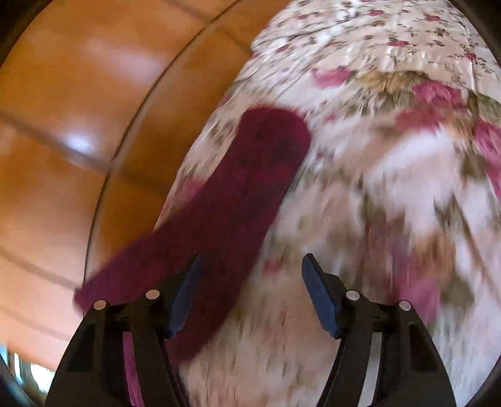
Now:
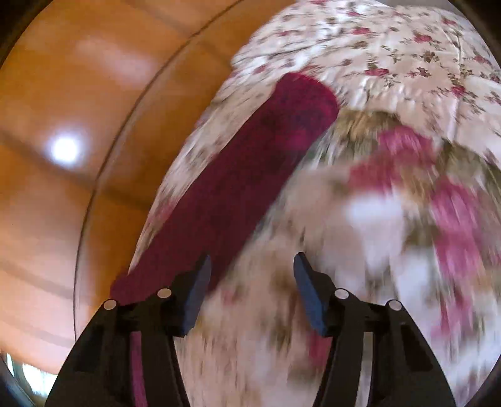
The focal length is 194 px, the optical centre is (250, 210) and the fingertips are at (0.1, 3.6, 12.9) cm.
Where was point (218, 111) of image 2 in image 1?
[243, 87]
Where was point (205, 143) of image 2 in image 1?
[231, 117]
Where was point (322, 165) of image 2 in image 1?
[365, 116]
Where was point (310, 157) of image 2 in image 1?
[351, 111]
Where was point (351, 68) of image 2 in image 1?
[374, 41]
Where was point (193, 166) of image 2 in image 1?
[219, 138]
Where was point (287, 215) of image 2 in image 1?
[337, 166]
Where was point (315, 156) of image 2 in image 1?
[356, 109]
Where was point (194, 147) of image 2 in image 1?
[218, 123]
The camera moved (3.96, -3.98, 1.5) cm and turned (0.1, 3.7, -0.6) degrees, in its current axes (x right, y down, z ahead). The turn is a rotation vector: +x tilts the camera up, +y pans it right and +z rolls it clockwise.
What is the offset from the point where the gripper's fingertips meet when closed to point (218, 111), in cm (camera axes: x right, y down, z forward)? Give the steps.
Match in image 1: (243, 87)
Lens distortion: too large to triangulate
Estimated depth: about 29.4 cm
Right of the camera: about -5.3 cm
Down from the camera: about -16.6 cm
From the fingertips = (right, down, depth) - fingertips = (-5.3, -16.6, 29.4) - (0.1, 3.6, 12.9) = (-5.4, -20.2, 16.5) cm
Is that point where the fingertips would close? no
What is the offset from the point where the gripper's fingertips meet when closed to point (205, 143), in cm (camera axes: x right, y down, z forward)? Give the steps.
Match in image 1: (231, 117)
Lens distortion: too large to triangulate
Estimated depth: about 27.8 cm
Right of the camera: about -6.7 cm
Down from the camera: about -10.2 cm
From the fingertips = (right, down, depth) - fingertips = (-6.7, -10.2, 27.8) - (0.1, 3.6, 12.9) = (-6.8, -13.8, 14.9) cm
Is that point where the fingertips would close? no
